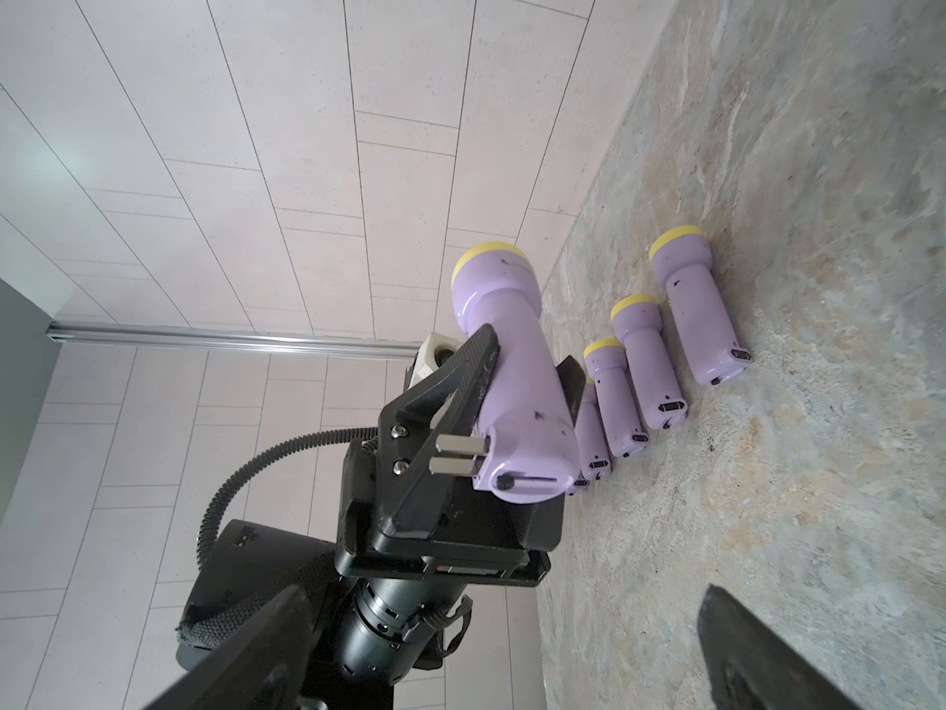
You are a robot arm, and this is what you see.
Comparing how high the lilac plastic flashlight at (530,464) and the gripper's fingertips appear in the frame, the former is higher.
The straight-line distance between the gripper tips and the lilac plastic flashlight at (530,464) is 5.7 cm.
